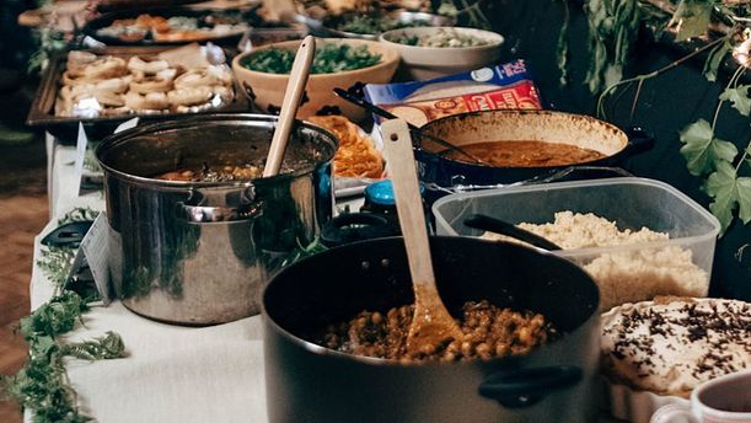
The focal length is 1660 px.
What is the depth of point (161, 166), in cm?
183.9
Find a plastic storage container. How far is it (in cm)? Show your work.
Pixel: (627, 214)
Opposite edges: (435, 202), (713, 253)
Size in the image = √((713 - 435)² + (253 - 202)²) = 283 px
True size ≈ 29.5 cm
Depth = focal length × true size / size in the image = 1660 × 29.5 / 283 = 173.0 cm
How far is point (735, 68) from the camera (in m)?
1.83
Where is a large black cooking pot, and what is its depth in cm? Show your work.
Pixel: (427, 397)
Opposite edges: (267, 383), (596, 360)
Size in the image = √((596 - 267)² + (383 - 360)²) = 330 px
True size ≈ 28.2 cm
Depth = focal length × true size / size in the image = 1660 × 28.2 / 330 = 141.9 cm
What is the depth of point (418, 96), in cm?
223.6
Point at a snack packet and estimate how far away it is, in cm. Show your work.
Pixel: (459, 94)
Opposite edges: (369, 101), (536, 86)
Size in the image = √((536 - 369)² + (101 - 86)²) = 168 px
True size ≈ 22.4 cm
Depth = focal length × true size / size in the image = 1660 × 22.4 / 168 = 221.3 cm
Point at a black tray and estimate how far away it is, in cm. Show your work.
Pixel: (102, 123)
Opposite edges: (31, 106), (240, 91)
Size in the image = √((240 - 31)² + (106 - 91)²) = 210 px
True size ≈ 28.7 cm
Depth = focal length × true size / size in the image = 1660 × 28.7 / 210 = 226.9 cm
